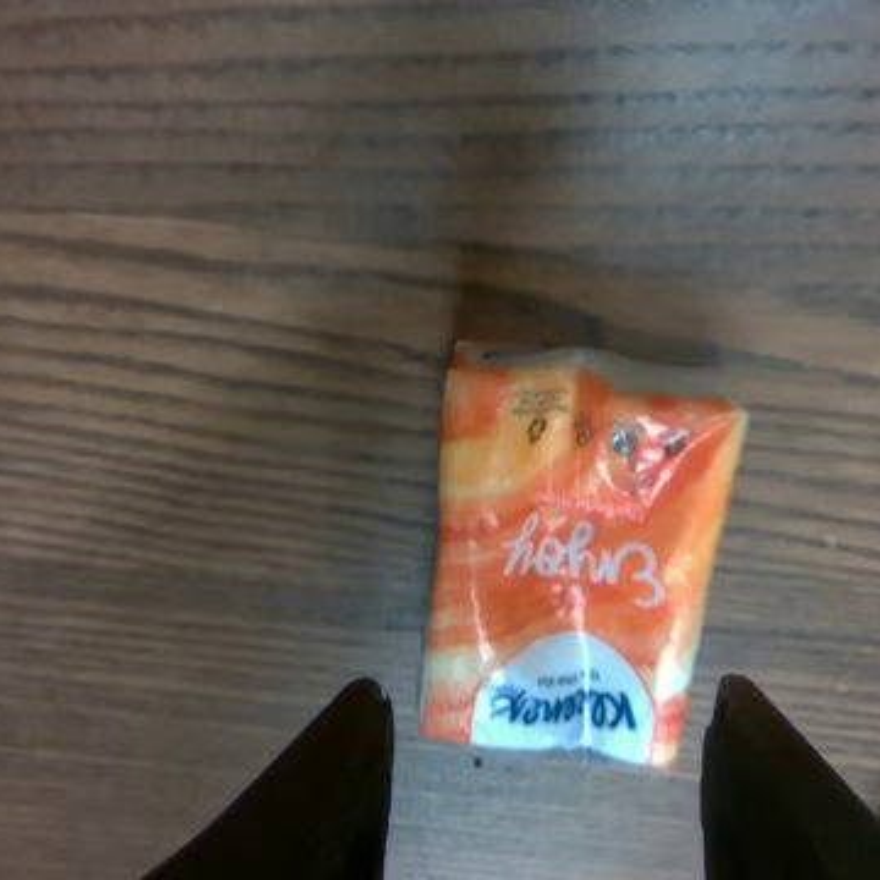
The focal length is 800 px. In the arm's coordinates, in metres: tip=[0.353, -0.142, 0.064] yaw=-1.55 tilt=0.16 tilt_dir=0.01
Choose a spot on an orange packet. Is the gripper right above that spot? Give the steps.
Orange packet: at (592, 453)
Going straight down, the gripper lands at: (532, 564)
Gap right in the image ~ 0.009 m
Gap up in the image ~ 0.021 m
Image right, in the arm's axes = (cos(yaw), sin(yaw)) = (cos(-1.55), sin(-1.55)) = (0.021, -1.000)
Image up, in the arm's axes = (-sin(yaw), cos(yaw)) = (1.000, 0.021)
Move = gap right * image right + gap up * image up = 0.009 * (0.021, -1.000) + 0.021 * (1.000, 0.021) = (0.021, -0.009) m
Goal = tip + move = (0.353, -0.142) + (0.021, -0.009) = (0.374, -0.151) m
Distance to move = sqrt(0.021**2 + (-0.009)**2) = 0.023 m
Lined up (within 0.02 m)? 0.023 >= 0.02, so no
